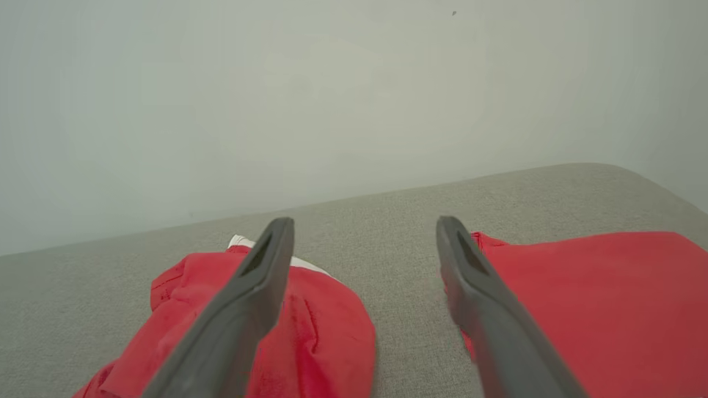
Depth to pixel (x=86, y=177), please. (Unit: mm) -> 619
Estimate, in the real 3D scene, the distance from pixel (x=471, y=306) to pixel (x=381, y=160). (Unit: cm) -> 54
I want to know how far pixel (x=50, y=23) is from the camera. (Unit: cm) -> 51
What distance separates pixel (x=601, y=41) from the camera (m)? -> 0.53
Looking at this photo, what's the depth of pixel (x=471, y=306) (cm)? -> 8
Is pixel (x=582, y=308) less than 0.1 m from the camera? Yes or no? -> No
